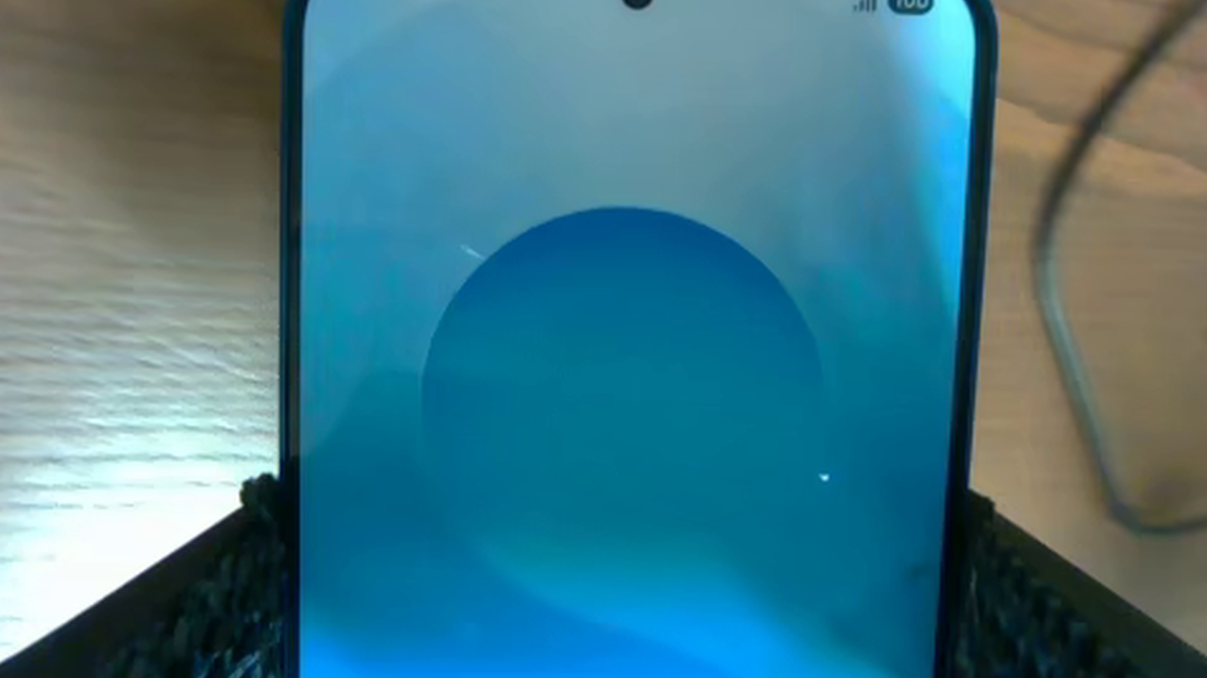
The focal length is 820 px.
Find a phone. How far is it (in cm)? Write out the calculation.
Pixel: (636, 157)
Endpoints: (282, 329), (975, 337)
Size in pixels = √((975 - 282)² + (337 - 329)²) = 693 px
Actual size ≈ 7.6 cm
Distance = focal length · actual size / size in pixels = 820 · 7.6 / 693 = 9.0 cm
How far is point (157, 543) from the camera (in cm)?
16.5
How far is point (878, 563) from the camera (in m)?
0.09
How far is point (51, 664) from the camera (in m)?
0.06
